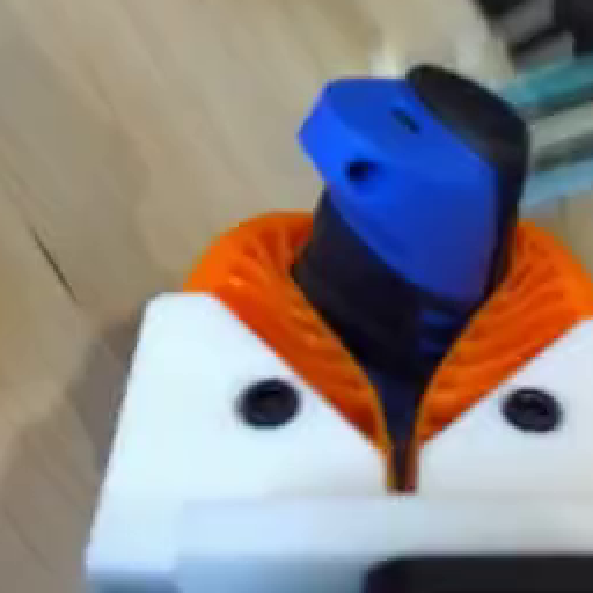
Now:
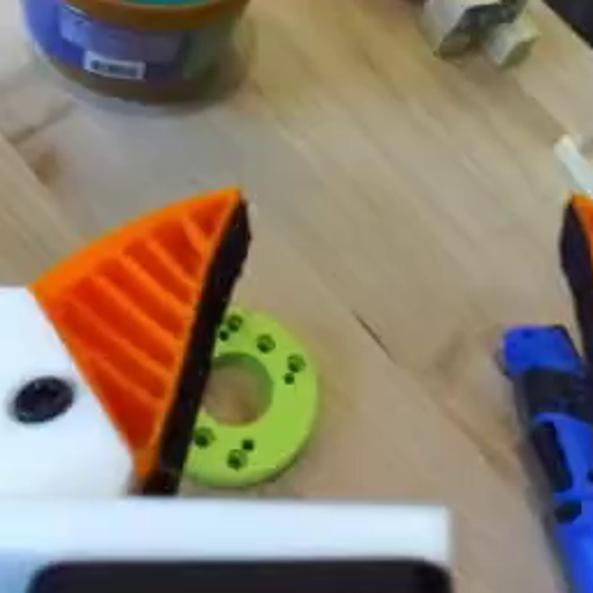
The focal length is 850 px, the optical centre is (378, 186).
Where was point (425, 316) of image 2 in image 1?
[146, 257]
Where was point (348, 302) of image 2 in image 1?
[33, 223]
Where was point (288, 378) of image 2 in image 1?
out of view
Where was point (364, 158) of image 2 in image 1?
[105, 21]
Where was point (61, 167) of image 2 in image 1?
out of view
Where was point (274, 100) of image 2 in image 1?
out of view
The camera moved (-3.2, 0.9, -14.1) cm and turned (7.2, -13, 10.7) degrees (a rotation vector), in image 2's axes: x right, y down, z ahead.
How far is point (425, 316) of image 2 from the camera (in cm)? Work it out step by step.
In image 1: (146, 257)
Lens distortion: small
Without the rotation = (146, 257) rotated by (-7.2, 13, -10.7) degrees = (368, 386)
Parallax in y = 386 − 316 = 70 px
Pixels from centre = 386 − 186 = 200 px
Depth = (focal length × move down − pixels from centre × move ahead) / parallax = (850 × 0.9 − 200 × (-14.1)) / 70 = (765 − (-2820)) / 70 = 3585 / 70 = 51.2 cm
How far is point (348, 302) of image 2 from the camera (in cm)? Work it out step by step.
In image 1: (33, 223)
Lens distortion: small
Without the rotation = (33, 223) rotated by (-7.2, 13, -10.7) degrees = (259, 369)
Parallax in x = 259 − 348 = -89 px
Pixels from centre = 259 − 378 = -119 px
Depth = (focal length × move right − pixels from centre × move ahead) / parallax = (850 × (-3.2) − (-119) × (-14.1)) / (-89) = (-2720 − 1677.9) / (-89) = -4397.9 / (-89) = 49.4 cm
